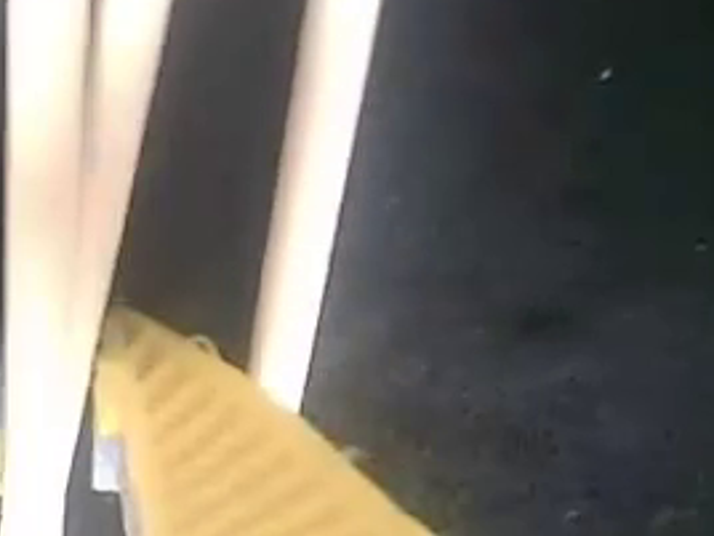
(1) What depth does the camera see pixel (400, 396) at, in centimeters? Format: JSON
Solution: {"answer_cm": 13.8}
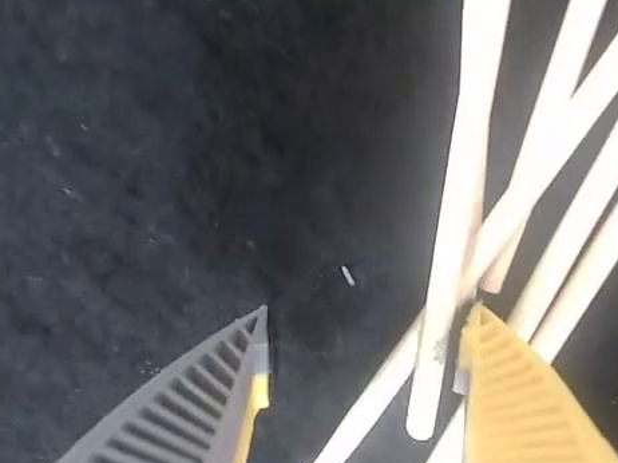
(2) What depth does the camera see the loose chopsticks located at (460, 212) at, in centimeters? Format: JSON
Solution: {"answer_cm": 12.4}
